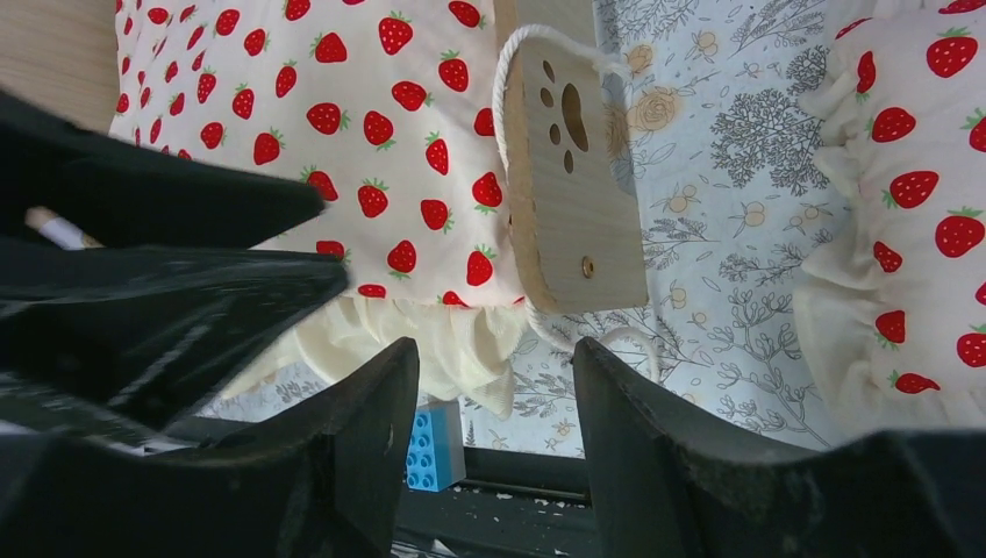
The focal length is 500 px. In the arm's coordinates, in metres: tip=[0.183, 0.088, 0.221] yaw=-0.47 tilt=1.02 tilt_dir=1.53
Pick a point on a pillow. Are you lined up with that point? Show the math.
Pillow: at (892, 297)
Going straight down, the gripper lands at: (684, 314)
Offset right in the image ≈ 0.107 m
Offset up in the image ≈ 0.013 m
Image right, in the arm's axes = (cos(yaw), sin(yaw)) = (cos(-0.47), sin(-0.47)) = (0.892, -0.453)
Image up, in the arm's axes = (-sin(yaw), cos(yaw)) = (0.453, 0.892)
Move = offset right · image right + offset up · image up = 0.107 · (0.892, -0.453) + 0.013 · (0.453, 0.892) = (0.101, -0.037) m
Goal = tip + move = (0.183, 0.088) + (0.101, -0.037) = (0.284, 0.051) m
Distance to move = √(0.101² + (-0.037)²) = 0.108 m
Lined up (within 0.02 m)? 0.108 ≥ 0.02, so no
